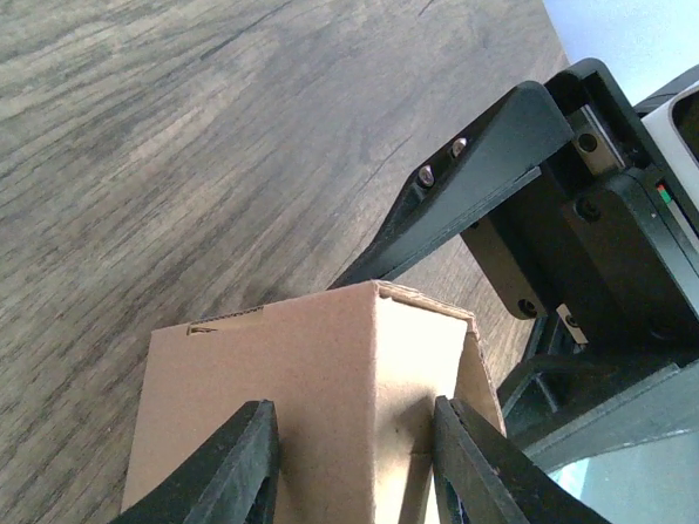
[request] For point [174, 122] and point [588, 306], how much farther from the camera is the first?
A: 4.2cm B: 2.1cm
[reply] A: 4.2cm
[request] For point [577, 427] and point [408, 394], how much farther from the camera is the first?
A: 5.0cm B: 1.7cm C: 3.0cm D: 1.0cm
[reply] C: 3.0cm
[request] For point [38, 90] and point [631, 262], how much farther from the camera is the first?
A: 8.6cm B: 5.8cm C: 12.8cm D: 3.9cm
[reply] D: 3.9cm
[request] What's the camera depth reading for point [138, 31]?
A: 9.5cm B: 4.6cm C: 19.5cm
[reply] C: 19.5cm
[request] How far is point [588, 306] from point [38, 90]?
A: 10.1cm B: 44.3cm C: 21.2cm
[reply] C: 21.2cm
